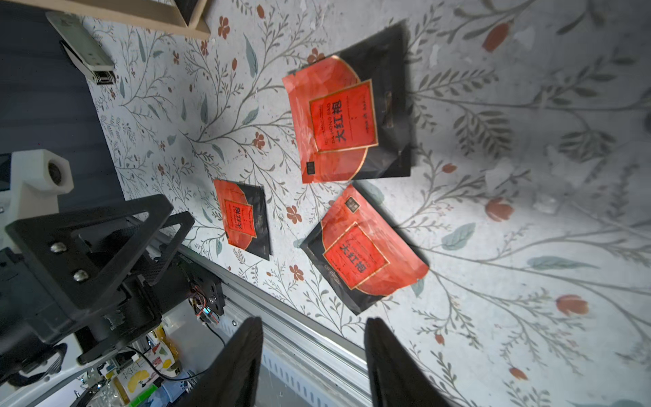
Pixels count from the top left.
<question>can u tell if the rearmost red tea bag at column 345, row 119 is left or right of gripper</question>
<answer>Right.</answer>
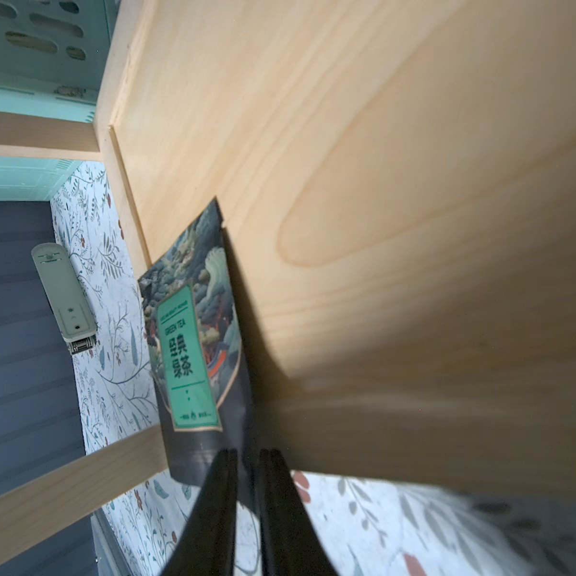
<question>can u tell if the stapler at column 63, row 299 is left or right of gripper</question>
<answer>Left.</answer>
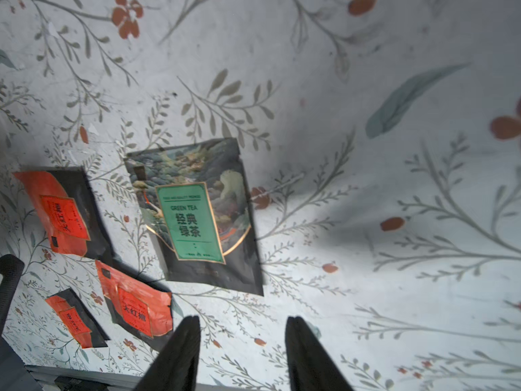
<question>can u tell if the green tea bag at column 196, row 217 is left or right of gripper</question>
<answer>Left.</answer>
